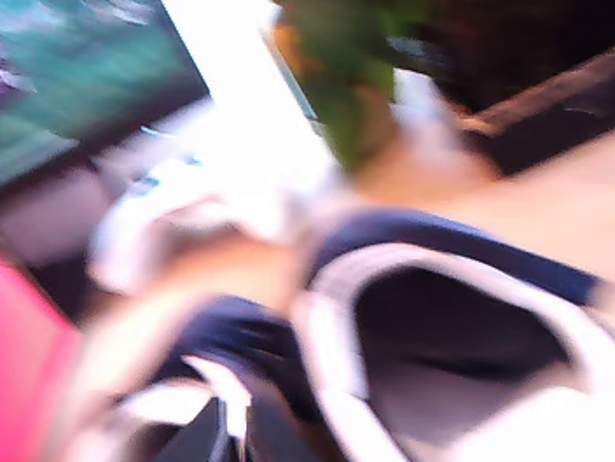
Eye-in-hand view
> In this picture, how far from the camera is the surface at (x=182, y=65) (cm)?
It's about 44.6 cm away.
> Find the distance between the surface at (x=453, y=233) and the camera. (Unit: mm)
It's about 261 mm away.
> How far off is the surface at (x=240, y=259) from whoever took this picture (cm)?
Estimated at 52.8 cm.
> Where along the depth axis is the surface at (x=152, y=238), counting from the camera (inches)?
The depth is 22.9 in.
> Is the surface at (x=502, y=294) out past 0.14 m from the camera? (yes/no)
yes
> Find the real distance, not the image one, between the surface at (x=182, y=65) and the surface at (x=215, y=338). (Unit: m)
It comes to 0.210 m.
